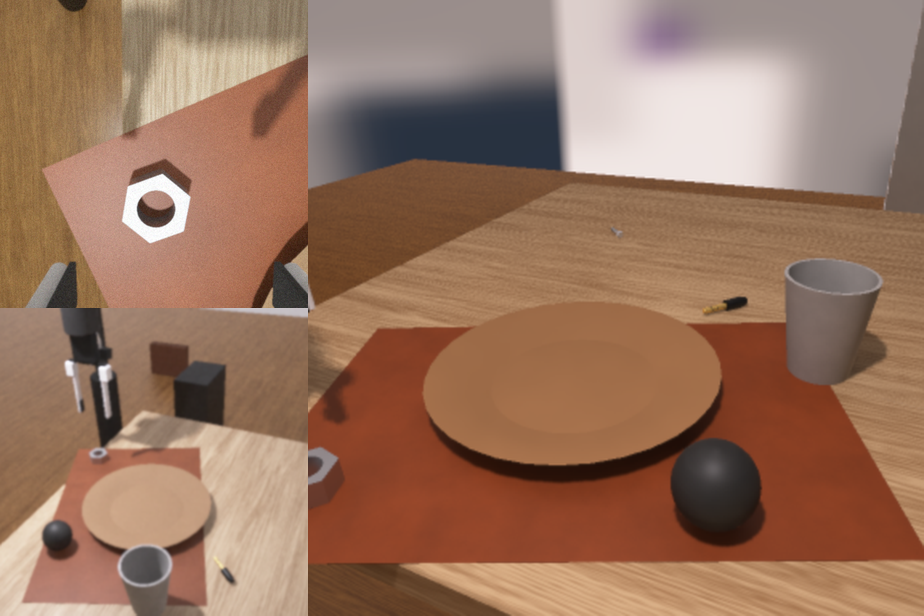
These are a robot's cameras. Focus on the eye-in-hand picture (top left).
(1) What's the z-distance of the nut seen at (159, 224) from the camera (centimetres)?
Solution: 22.5
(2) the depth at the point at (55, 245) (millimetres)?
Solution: 1229
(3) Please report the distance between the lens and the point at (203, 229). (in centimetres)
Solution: 24.0
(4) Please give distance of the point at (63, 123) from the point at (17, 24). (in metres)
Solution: 0.343
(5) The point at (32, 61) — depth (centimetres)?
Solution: 113.8
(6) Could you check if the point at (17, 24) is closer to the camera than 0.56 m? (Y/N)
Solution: N
